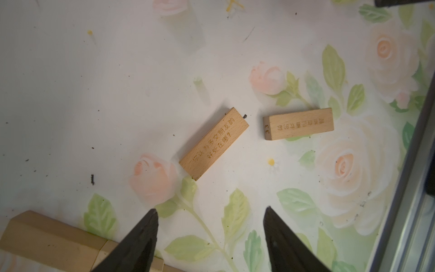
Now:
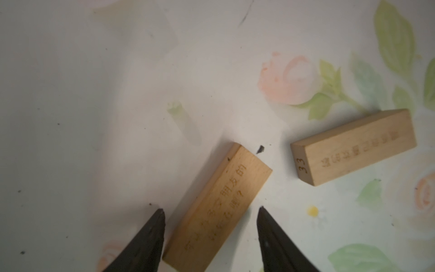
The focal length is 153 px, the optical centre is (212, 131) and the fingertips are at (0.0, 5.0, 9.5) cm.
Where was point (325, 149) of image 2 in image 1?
[280, 120]
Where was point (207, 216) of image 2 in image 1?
[208, 143]
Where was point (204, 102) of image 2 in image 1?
[216, 81]
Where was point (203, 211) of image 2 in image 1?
[206, 139]
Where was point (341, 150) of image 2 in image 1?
[290, 122]
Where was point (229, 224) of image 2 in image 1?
[220, 151]
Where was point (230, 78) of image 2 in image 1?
[233, 71]
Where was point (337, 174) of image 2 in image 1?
[285, 136]
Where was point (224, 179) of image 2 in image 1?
[221, 124]
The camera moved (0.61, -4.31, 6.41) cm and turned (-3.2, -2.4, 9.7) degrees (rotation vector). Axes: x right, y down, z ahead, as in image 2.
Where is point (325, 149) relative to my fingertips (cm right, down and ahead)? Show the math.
Same point in image 1: (280, 120)
Lens distortion: small
With the camera's turn undone = (280, 120) rotated by (3.2, 2.4, -9.7) degrees = (285, 99)
Parallax in y = 99 - 149 = -50 px
Pixels from centre = 99 - 131 = -32 px
Depth = (focal length * move down - pixels from centre * move ahead) / parallax = (153 * (-4.31) - (-32) * 6.41) / (-50) = (-659.43 - (-205.12)) / (-50) = -454.31 / (-50) = 9.1 cm
Right of the camera = (x - centre x) * depth / focal length = (325 - 212) * 9.1 / 153 = 6.7 cm
Down from the camera = (y - centre y) * depth / focal length = (149 - 131) * 9.1 / 153 = 1.1 cm
Offset = (right, down, depth) - fingertips = (6.7, 1.1, 9.1) - (0.0, 5.0, 9.5) = (6.7, -3.9, -0.4) cm
Between the fingers? no
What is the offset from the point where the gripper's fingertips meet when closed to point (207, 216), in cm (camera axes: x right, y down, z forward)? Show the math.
Same point in image 1: (208, 143)
Lens distortion: small
With the camera's turn undone = (208, 143) rotated by (3.2, 2.4, -9.7) degrees = (216, 134)
Parallax in y = 134 - 216 = -82 px
Pixels from centre = 134 - 131 = 3 px
Depth = (focal length * move down - pixels from centre * move ahead) / parallax = (153 * (-4.31) - 3 * 6.41) / (-82) = (-659.43 - 19.23) / (-82) = -678.66 / (-82) = 8.3 cm
Right of the camera ≈ -0.3 cm
Down from the camera ≈ 4.3 cm
Offset = (right, down, depth) - fingertips = (-0.3, 4.3, 8.3) - (0.0, 5.0, 9.5) = (-0.3, -0.7, -1.2) cm
Between the fingers? maybe
